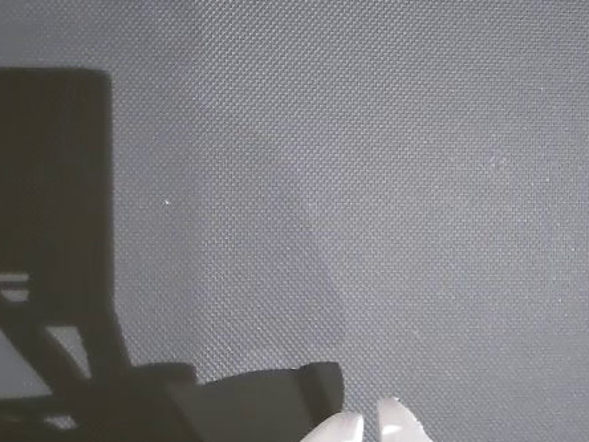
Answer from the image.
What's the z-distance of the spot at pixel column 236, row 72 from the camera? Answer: 0.130 meters
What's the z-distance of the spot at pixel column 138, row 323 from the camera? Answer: 0.131 meters
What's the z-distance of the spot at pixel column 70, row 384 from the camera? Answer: 0.131 meters
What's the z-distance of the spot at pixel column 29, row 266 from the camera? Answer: 0.131 meters
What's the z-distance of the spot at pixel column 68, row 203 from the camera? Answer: 0.131 meters
